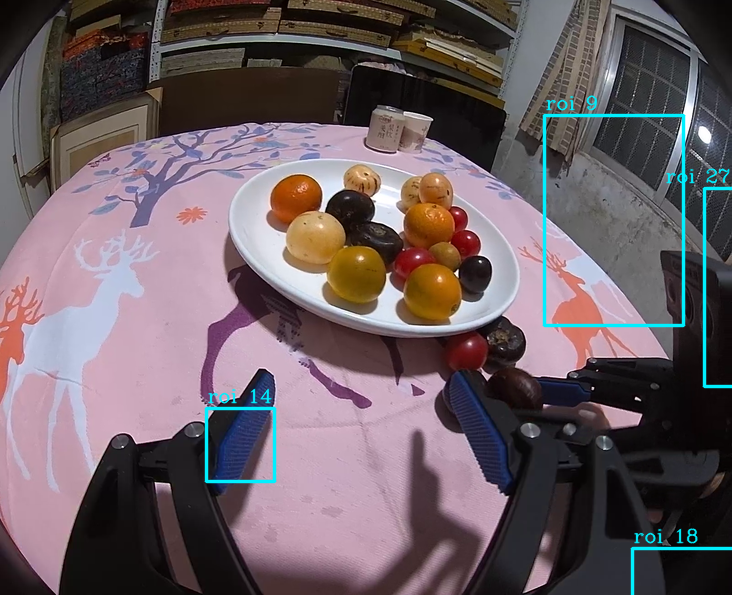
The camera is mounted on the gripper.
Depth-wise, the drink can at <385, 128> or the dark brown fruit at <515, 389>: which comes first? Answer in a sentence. The dark brown fruit is nearer the lens.
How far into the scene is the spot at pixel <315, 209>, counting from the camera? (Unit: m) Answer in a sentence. It's about 0.231 metres away.
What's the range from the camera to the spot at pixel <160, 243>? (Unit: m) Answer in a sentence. I'd say 0.202 metres.
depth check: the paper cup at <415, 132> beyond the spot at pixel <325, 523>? yes
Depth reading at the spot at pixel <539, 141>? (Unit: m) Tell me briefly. Roughly 1.219 metres from the viewpoint.
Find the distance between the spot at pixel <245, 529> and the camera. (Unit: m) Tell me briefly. Approximately 0.087 metres.
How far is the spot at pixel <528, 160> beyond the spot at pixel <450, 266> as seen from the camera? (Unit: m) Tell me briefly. Around 1.119 metres, I think.
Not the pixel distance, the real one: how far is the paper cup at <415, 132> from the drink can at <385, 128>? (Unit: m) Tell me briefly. About 0.074 metres.
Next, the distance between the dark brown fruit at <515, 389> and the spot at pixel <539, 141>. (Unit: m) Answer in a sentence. My estimate is 1.761 metres.
